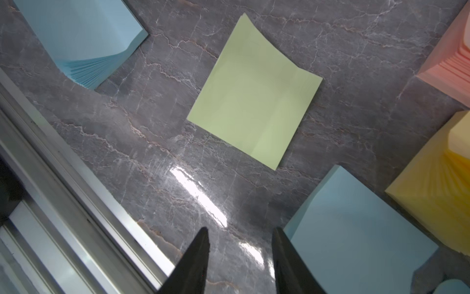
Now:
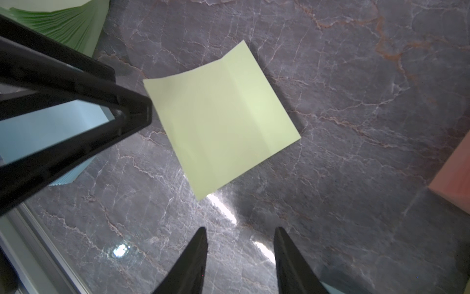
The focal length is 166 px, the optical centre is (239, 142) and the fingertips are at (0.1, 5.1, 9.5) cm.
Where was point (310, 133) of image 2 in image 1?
[324, 38]
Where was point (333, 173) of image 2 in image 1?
[342, 68]
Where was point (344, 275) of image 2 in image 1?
[351, 152]
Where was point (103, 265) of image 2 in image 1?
[123, 167]
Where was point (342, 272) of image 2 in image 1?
[350, 148]
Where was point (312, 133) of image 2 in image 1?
[326, 38]
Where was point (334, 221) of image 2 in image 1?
[344, 107]
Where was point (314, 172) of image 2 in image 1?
[327, 69]
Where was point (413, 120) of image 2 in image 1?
[404, 25]
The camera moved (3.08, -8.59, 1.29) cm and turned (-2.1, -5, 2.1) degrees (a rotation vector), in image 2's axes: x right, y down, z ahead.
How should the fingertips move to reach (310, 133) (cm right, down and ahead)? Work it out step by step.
Same point in image 1: (324, 38)
Lens distortion: small
Corrected for the turn = (324, 38) rotated by (2.1, 5, -2.1) degrees = (341, 20)
Shift in y = 20 - 133 = -113 px
Pixels from centre = 20 - 142 = -122 px
Depth = (focal length * move down - pixels from centre * move ahead) / shift = (166 * (-8.59) - (-122) * 1.29) / (-113) = (-1425.94 - (-157.38)) / (-113) = -1268.56 / (-113) = 11.2 cm
Right of the camera = (x - centre x) * depth / focal length = (310 - 239) * 11.2 / 166 = 4.8 cm
Down from the camera = (y - centre y) * depth / focal length = (133 - 142) * 11.2 / 166 = -0.6 cm
From the fingertips = (right, down, depth) - fingertips = (4.8, -0.6, 11.2) - (0.1, 5.1, 9.5) = (4.7, -5.7, 1.7) cm
Between the fingers? no
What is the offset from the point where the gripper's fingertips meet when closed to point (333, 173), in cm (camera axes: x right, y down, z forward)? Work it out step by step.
Same point in image 1: (342, 68)
Lens distortion: small
Corrected for the turn = (342, 68) rotated by (2.1, 5, -2.1) degrees = (362, 51)
Shift in y = 51 - 173 = -122 px
Pixels from centre = 51 - 142 = -91 px
Depth = (focal length * move down - pixels from centre * move ahead) / shift = (166 * (-8.59) - (-91) * 1.29) / (-122) = (-1425.94 - (-117.39)) / (-122) = -1308.55 / (-122) = 10.7 cm
Right of the camera: about 6.1 cm
Down from the camera: about 1.8 cm
From the fingertips = (right, down, depth) - fingertips = (6.1, 1.8, 10.7) - (0.1, 5.1, 9.5) = (6.0, -3.3, 1.2) cm
Between the fingers? no
